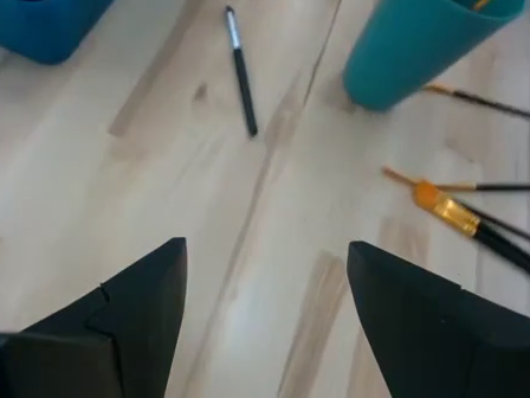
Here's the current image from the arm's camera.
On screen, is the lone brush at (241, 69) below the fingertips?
No
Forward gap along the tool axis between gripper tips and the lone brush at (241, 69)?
24.1cm
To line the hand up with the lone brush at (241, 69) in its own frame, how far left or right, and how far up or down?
Left by 0.4cm and up by 4.0cm
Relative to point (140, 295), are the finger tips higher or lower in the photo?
Higher
